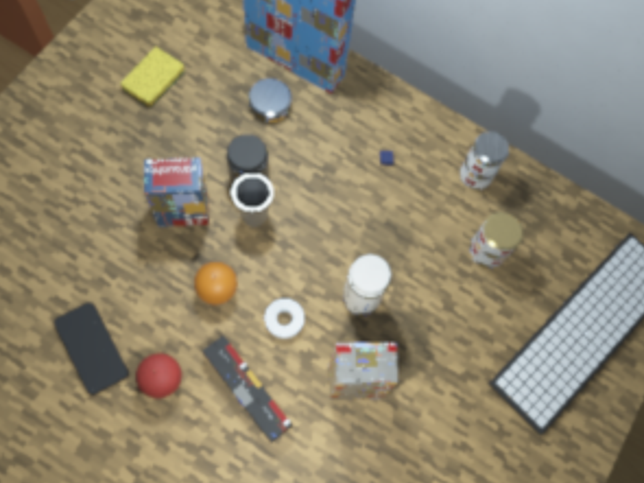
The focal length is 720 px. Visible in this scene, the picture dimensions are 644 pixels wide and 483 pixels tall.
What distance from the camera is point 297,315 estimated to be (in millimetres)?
1295

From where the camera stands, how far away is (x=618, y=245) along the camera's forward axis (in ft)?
4.543

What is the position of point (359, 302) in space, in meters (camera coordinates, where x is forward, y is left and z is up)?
(1.240, -0.065, -0.107)

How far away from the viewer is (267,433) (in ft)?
3.945

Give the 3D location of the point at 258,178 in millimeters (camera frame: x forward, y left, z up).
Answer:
(1296, 111, 111)

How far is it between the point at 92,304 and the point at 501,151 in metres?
0.786

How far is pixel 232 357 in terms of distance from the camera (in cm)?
124.5

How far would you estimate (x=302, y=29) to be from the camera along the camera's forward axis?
1.346m

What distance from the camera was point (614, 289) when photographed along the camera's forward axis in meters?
1.351

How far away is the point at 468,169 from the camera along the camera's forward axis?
1.380m

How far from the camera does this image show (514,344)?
131.7cm

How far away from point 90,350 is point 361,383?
48.7 cm

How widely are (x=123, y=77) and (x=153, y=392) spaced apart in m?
0.643

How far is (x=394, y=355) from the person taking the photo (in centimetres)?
112.0

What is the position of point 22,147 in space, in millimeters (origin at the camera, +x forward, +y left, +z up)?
(1400, 560, 175)
